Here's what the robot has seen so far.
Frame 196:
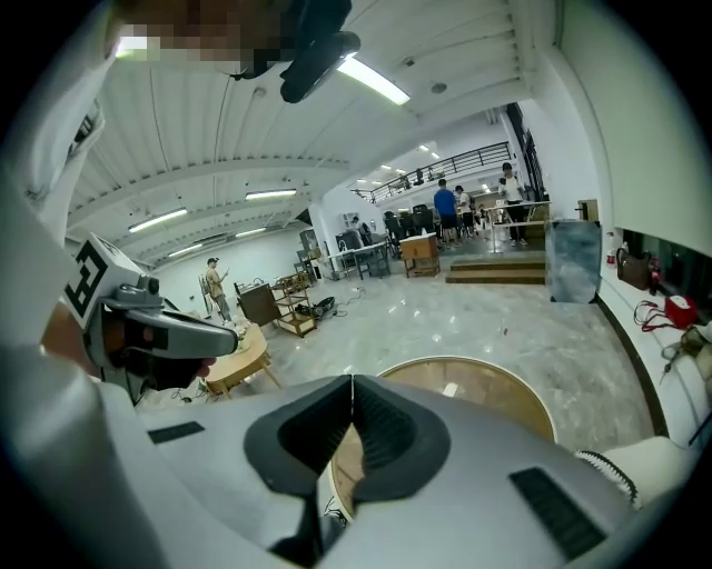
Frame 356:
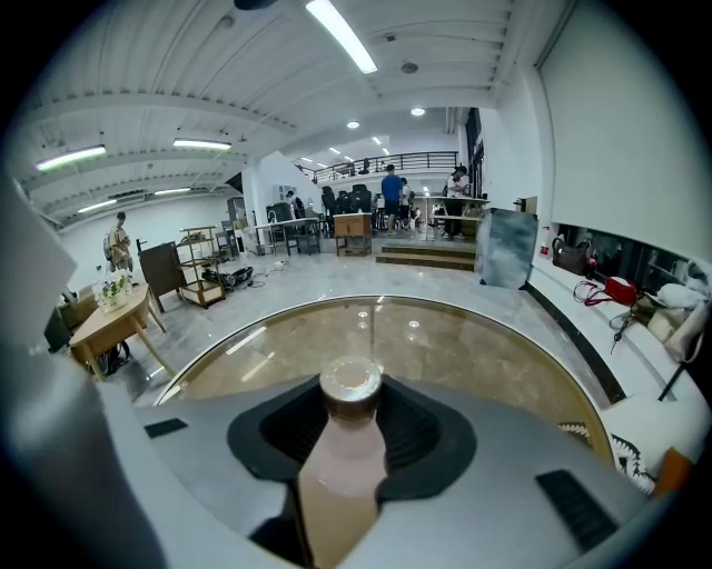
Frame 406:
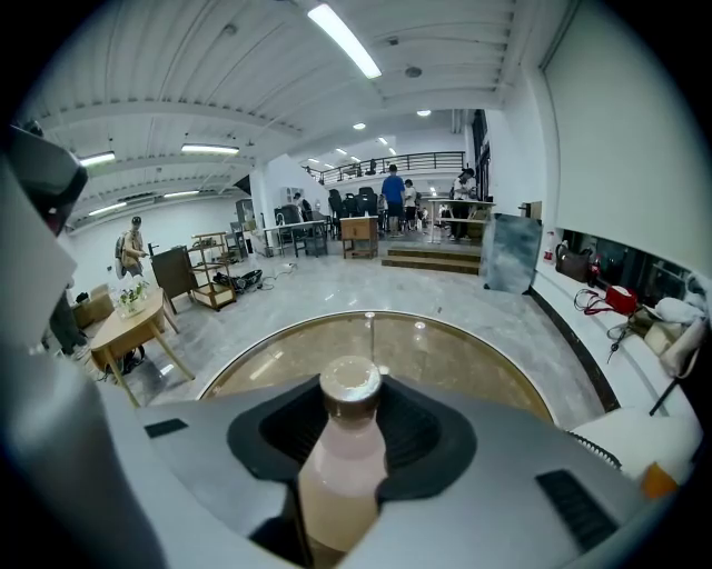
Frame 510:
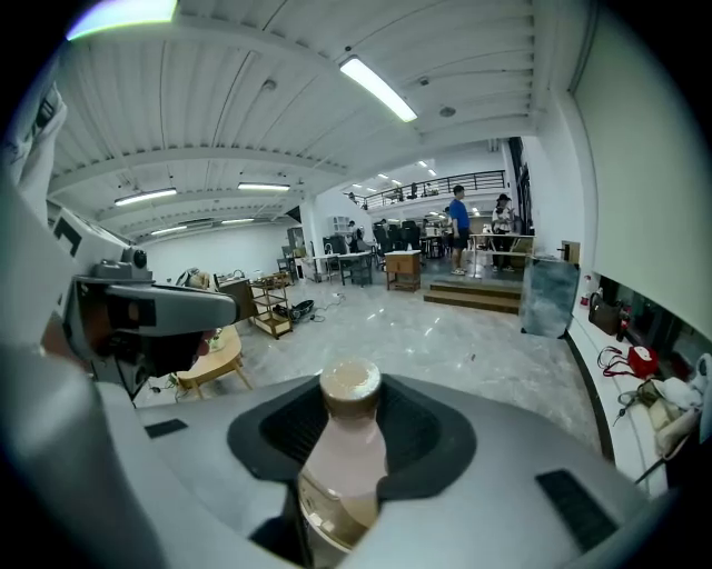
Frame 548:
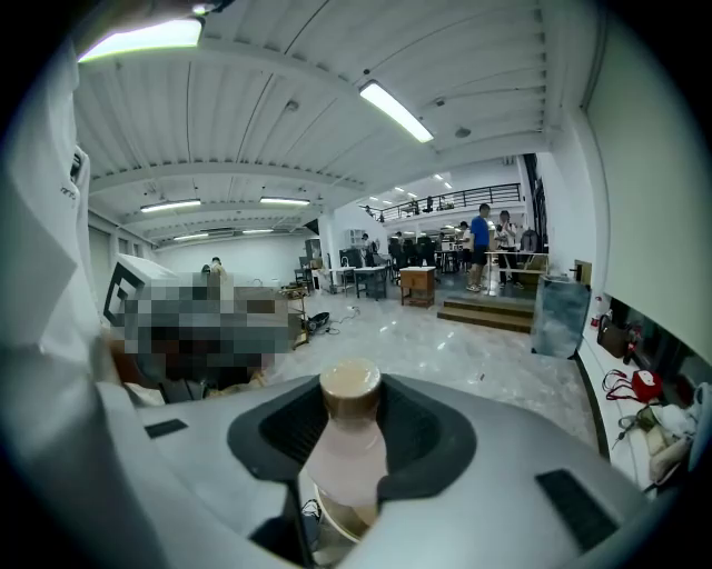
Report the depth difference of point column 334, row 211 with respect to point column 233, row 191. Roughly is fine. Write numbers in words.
Seven feet
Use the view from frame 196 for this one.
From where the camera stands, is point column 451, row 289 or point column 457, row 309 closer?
Point column 457, row 309
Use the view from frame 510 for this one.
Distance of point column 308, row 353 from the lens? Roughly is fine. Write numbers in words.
Five feet
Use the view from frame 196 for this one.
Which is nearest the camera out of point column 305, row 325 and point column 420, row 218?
Point column 305, row 325
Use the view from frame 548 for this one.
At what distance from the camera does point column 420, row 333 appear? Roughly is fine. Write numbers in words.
Seven feet
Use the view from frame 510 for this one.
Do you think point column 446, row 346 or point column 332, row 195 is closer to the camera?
Point column 446, row 346
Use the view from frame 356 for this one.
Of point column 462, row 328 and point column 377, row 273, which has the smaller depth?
Point column 462, row 328
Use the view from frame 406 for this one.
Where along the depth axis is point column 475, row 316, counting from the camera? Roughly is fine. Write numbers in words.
Four feet
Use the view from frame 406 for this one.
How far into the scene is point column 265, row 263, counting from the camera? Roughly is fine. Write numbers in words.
Eleven feet
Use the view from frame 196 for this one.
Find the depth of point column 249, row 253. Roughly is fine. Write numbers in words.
Sixteen feet
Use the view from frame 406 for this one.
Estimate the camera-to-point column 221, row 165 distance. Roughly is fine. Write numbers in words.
Ten feet
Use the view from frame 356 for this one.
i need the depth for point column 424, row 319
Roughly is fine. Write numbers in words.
One foot
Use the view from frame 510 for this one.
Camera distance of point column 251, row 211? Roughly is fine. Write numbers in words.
Fifteen feet
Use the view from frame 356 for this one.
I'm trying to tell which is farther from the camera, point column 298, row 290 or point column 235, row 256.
Point column 235, row 256
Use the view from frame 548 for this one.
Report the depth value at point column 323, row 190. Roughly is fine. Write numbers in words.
Twelve feet
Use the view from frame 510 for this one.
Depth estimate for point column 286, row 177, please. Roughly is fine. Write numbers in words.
Eleven feet
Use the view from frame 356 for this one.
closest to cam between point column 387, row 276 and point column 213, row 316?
Point column 213, row 316
